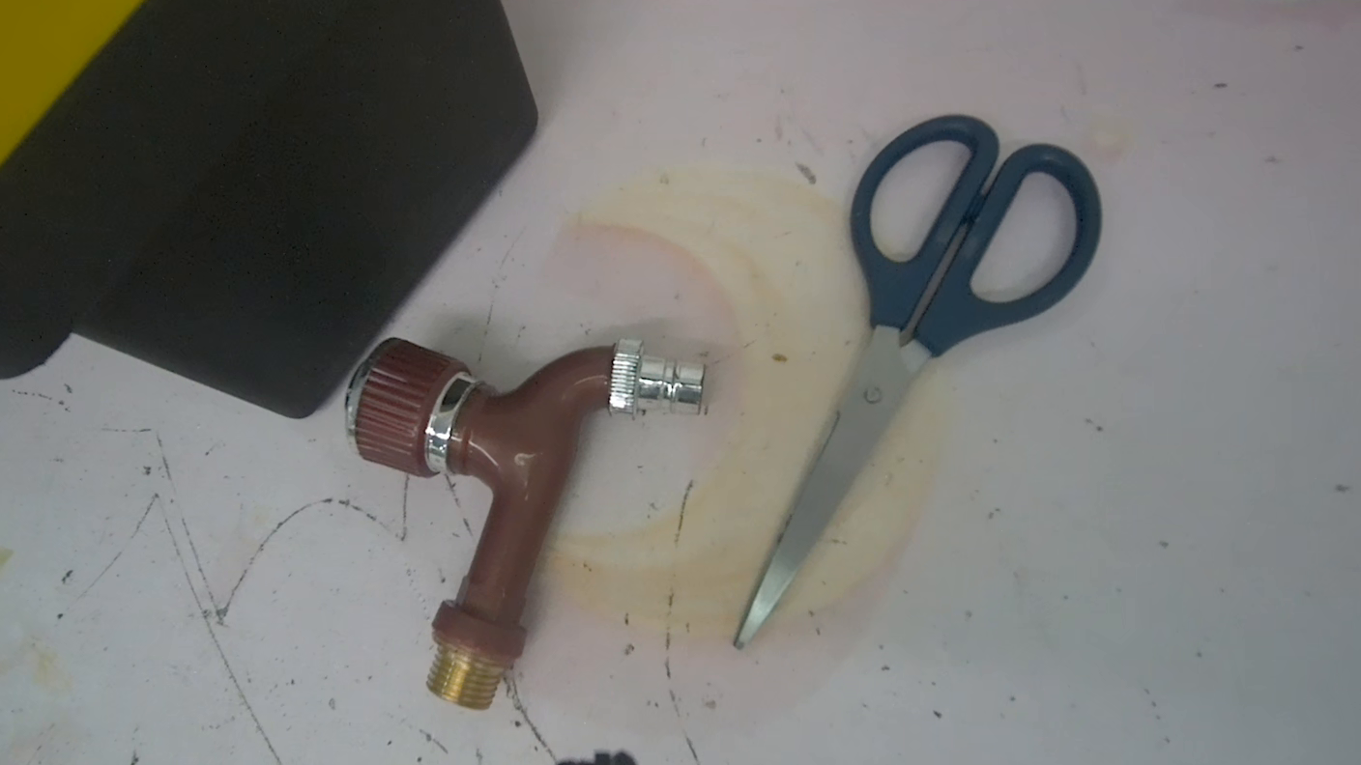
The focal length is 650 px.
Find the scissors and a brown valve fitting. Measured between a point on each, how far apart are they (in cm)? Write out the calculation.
Scissors: pixel (927, 304), depth ≈ 19.8 cm
Brown valve fitting: pixel (424, 421), depth ≈ 19.3 cm
Offset across the image ≈ 15.6 cm
Depth offset = 19.8 − 19.3 = 0.5 cm
Distance = √(offset across the image² + depth offset²) = √(15.6² + 0.5²) = 15.6 cm
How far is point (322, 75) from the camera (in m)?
0.156
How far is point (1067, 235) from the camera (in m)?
0.199
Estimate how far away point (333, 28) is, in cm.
15.2
